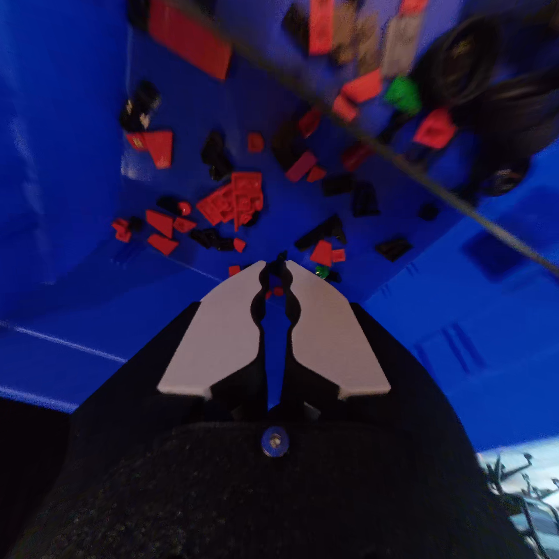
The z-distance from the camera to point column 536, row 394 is 86 millimetres.
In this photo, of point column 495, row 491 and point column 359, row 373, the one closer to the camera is point column 359, row 373.
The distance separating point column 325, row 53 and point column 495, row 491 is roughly 3717 millimetres.
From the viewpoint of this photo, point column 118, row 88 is 104 millimetres away.
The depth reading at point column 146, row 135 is 117 millimetres.
